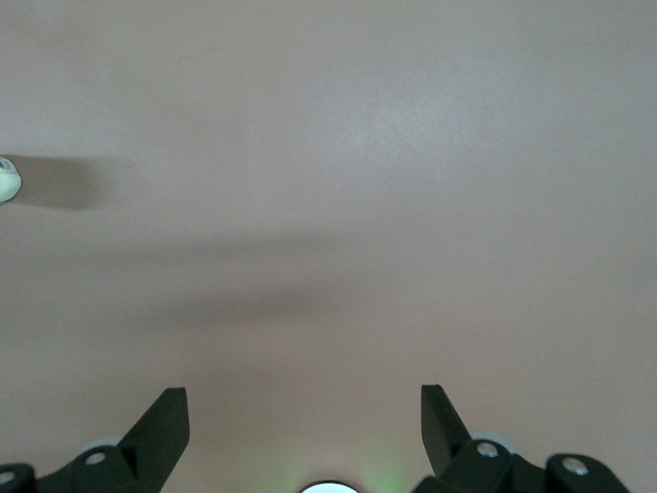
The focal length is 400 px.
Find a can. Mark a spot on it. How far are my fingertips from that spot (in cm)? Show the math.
Where the fingertips would meet: pixel (304, 392), depth ≈ 16.4 cm
Can: pixel (6, 180), depth ≈ 60.1 cm
Ahead = object depth − fingertip depth = 60.1 − 16.4 = 43.7 cm
Right of the fingertips ≈ -48.5 cm
Down from the fingertips ≈ -16.3 cm
Total distance = √(ahead² + right² + down²) = √(43.7² + (-48.5)² + (-16.3)²) = 67.3 cm
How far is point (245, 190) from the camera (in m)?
0.616
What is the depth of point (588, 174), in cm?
59.5
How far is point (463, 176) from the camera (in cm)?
60.1
